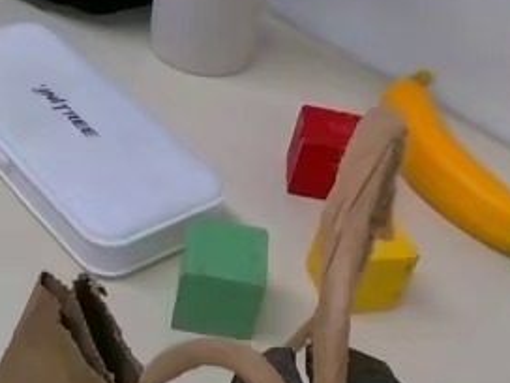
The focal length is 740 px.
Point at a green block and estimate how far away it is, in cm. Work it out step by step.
Location: (225, 260)
Opposite edges: (180, 271), (265, 285)
Size in pixels = √((265 − 180)² + (285 − 271)²) = 86 px
Physical size ≈ 4.1 cm
Distance = focal length × physical size ÷ size in pixels = 740 × 4.1 ÷ 86 = 35.3 cm
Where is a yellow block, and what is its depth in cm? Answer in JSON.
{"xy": [392, 269], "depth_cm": 39.1}
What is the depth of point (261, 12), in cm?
53.8
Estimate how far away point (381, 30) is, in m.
0.60
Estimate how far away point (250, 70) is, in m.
0.57
